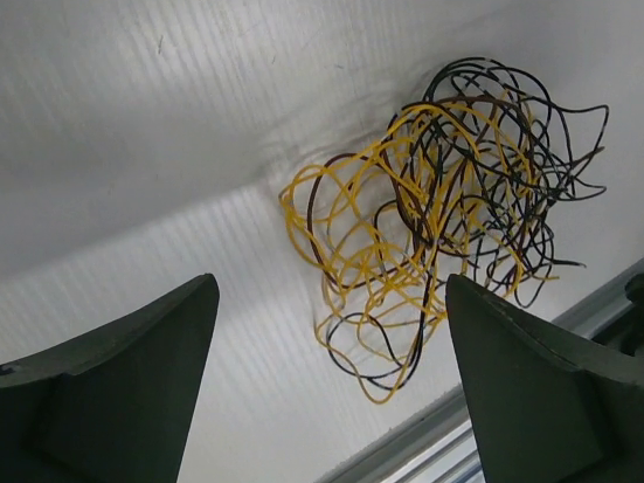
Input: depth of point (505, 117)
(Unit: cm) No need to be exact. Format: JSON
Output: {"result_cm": 24}
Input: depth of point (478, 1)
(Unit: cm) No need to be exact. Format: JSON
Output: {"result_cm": 20}
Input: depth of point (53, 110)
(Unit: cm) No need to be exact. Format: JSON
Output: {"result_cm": 14}
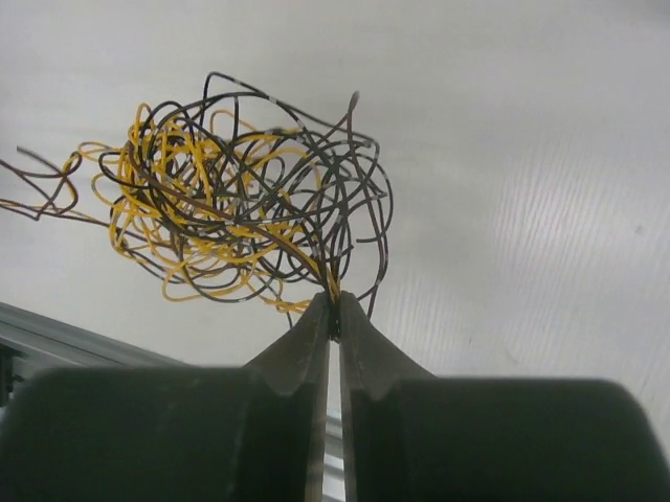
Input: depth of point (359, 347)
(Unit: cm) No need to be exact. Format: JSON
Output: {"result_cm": 9}
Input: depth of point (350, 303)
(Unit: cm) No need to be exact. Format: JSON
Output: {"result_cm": 13}
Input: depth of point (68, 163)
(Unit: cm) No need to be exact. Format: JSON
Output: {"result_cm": 35}
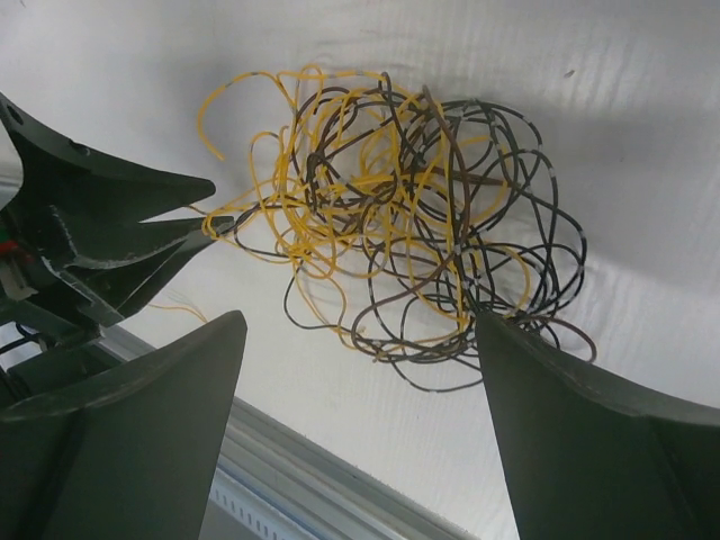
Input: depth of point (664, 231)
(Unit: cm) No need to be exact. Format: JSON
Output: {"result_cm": 16}
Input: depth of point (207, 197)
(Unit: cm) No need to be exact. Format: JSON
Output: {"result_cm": 27}
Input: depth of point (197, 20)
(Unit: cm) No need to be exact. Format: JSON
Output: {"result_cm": 24}
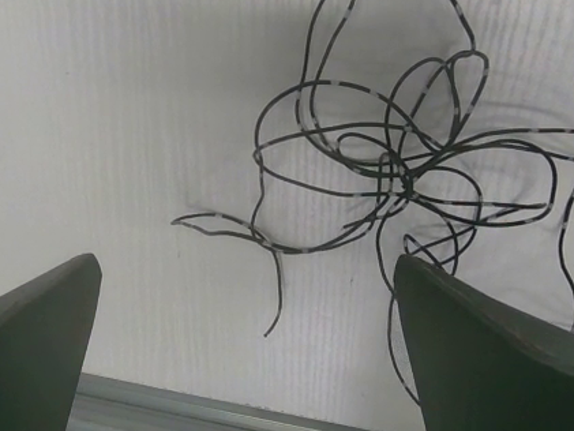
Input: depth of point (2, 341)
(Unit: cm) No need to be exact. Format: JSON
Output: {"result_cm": 9}
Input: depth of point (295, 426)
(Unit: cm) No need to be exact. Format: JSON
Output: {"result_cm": 29}
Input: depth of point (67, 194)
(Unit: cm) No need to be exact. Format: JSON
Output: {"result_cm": 25}
